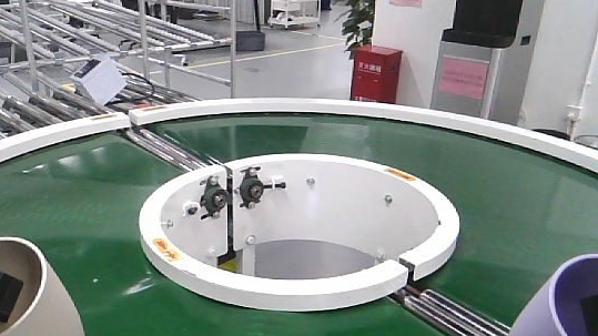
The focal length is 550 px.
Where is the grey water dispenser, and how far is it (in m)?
(485, 71), 3.320 m
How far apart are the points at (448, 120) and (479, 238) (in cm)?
72.0
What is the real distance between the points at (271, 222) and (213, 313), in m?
0.588
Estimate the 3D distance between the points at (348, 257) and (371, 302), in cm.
160.4
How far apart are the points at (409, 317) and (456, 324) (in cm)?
7.3
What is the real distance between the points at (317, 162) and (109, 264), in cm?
60.6
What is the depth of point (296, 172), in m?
1.364
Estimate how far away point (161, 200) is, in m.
1.143
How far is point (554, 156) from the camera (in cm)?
144.2
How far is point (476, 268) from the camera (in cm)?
99.3
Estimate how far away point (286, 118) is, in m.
1.840
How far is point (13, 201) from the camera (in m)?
1.235
